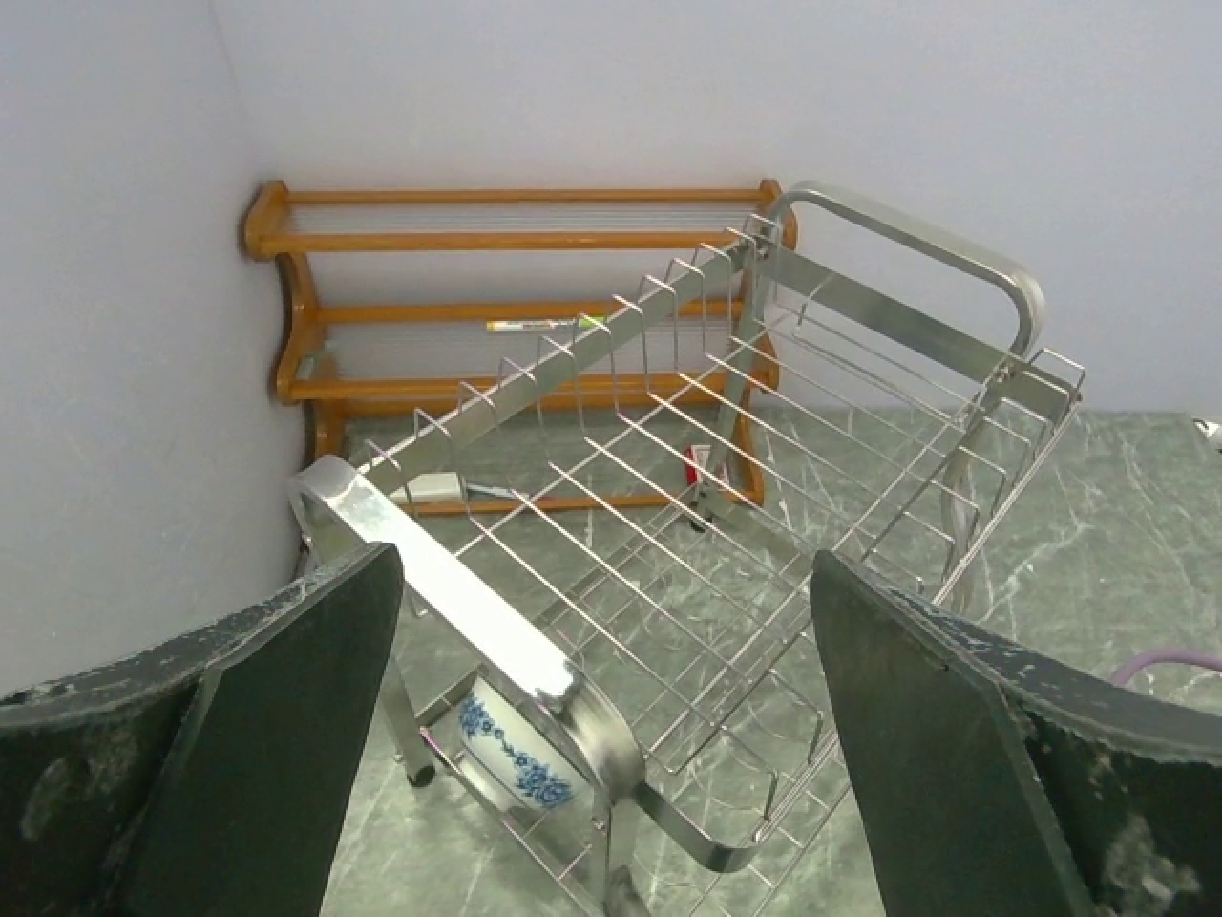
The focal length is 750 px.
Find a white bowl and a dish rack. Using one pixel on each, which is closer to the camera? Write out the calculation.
White bowl: pixel (510, 763), depth: about 52.1 cm
Dish rack: pixel (646, 639), depth: about 73.0 cm
Compare the depths: 52.1 < 73.0
Closer: white bowl
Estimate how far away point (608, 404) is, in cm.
92.6
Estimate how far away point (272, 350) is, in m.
0.724
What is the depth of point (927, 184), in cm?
75.9
